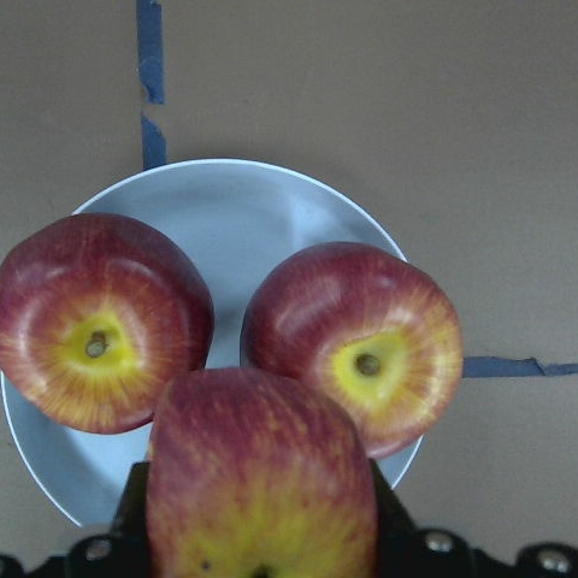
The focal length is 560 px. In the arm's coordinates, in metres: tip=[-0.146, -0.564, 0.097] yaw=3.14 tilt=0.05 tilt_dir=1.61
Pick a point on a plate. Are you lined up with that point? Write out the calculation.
Plate: pixel (239, 216)
Spot straight below the gripper: (237, 388)
Gap right in the image: about 0.001 m
Gap up in the image: about 0.078 m
Image right, in the arm's axes = (cos(yaw), sin(yaw)) = (cos(3.14), sin(3.14)) = (-1.000, 0.002)
Image up, in the arm's axes = (-sin(yaw), cos(yaw)) = (-0.002, -1.000)
Move = gap right * image right + gap up * image up = 0.001 * (-1.000, 0.002) + 0.078 * (-0.002, -1.000) = (-0.001, -0.078) m
Goal = tip + move = (-0.146, -0.564) + (-0.001, -0.078) = (-0.147, -0.642) m
Length of the move = sqrt((-0.001)^2 + (-0.078)^2) = 0.078 m
Lined up (within 0.02 m)? 0.078 >= 0.02, so no
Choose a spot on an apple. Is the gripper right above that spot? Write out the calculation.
Apple: pixel (100, 307)
Spot straight below the gripper: (237, 388)
Gap right in the image: about -0.046 m
Gap up in the image: about 0.051 m
Image right, in the arm's axes = (cos(yaw), sin(yaw)) = (cos(3.14), sin(3.14)) = (-1.000, 0.002)
Image up, in the arm's axes = (-sin(yaw), cos(yaw)) = (-0.002, -1.000)
Move = gap right * image right + gap up * image up = -0.046 * (-1.000, 0.002) + 0.051 * (-0.002, -1.000) = (0.046, -0.051) m
Goal = tip + move = (-0.146, -0.564) + (0.046, -0.051) = (-0.100, -0.615) m
Length of the move = sqrt(0.046^2 + (-0.051)^2) = 0.069 m
Lined up (within 0.02 m)? 0.069 >= 0.02, so no
